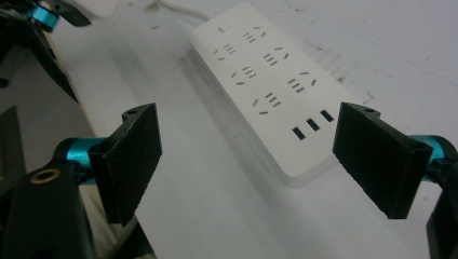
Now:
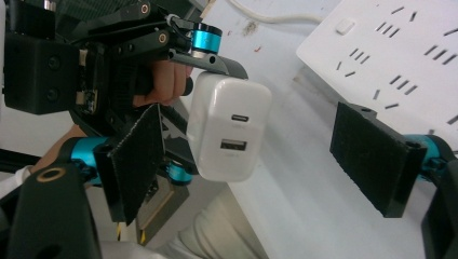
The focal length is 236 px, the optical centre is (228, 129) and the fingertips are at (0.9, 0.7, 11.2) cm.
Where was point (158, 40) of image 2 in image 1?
out of view
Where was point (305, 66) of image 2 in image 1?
[192, 50]
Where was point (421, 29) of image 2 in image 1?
[265, 43]
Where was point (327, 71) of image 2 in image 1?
[207, 54]
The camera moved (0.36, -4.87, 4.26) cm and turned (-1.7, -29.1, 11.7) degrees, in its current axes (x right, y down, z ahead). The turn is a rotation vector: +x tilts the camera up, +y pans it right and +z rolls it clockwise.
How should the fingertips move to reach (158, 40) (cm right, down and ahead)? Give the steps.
Match in image 1: out of view, so can't triangulate
Estimated depth ≈ 13.4 cm
Right of the camera = (x - centre x) · depth / focal length = (158 - 228) · 13.4 / 236 = -4.0 cm
Down from the camera = (y - centre y) · depth / focal length = (40 - 129) · 13.4 / 236 = -5.1 cm
Offset = (right, down, depth) - fingertips = (-4.0, -5.1, 13.4) - (0.9, 0.7, 11.2) = (-4.9, -5.8, 2.2) cm
Would the fingertips close on that exact spot? no
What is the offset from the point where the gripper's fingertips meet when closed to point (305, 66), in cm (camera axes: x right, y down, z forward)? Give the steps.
Match in image 1: (192, 50)
Lens distortion: small
With the camera's turn undone = (192, 50) rotated by (1.7, 29.1, -11.7) degrees = (298, 36)
Disparity in y = 36 - 66 = -30 px
Pixels from centre = 36 - 129 = -93 px
Depth = (focal length · move down - pixels from centre · move ahead) / disparity = (236 · (-4.87) - (-93) · 4.26) / (-30) = (-1149.32 - (-396.18)) / (-30) = -753.14 / (-30) = 25.1 cm
Right of the camera = (x - centre x) · depth / focal length = (305 - 228) · 25.1 / 236 = 8.2 cm
Down from the camera = (y - centre y) · depth / focal length = (66 - 129) · 25.1 / 236 = -6.7 cm
Offset = (right, down, depth) - fingertips = (8.2, -6.7, 25.1) - (0.9, 0.7, 11.2) = (7.3, -7.4, 13.9) cm
Would the fingertips close on that exact spot? no
